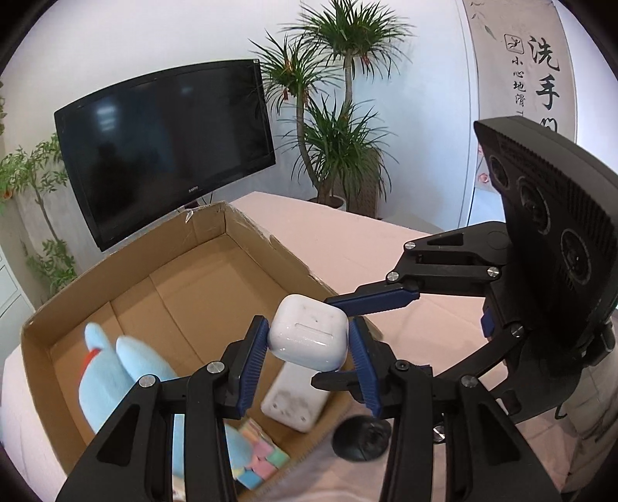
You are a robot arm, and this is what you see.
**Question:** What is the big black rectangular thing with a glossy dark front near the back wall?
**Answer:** A television screen

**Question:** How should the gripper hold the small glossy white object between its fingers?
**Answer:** Grip it gently but firmly by its sides so the smooth surface doesn't slip.

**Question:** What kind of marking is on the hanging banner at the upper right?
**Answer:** Dark Chinese characters

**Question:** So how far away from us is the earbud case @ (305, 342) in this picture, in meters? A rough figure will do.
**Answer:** 0.09 m

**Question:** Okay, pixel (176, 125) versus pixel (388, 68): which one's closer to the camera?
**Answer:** Pixel (176, 125)

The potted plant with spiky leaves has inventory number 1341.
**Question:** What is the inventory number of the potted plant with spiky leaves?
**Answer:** 1341

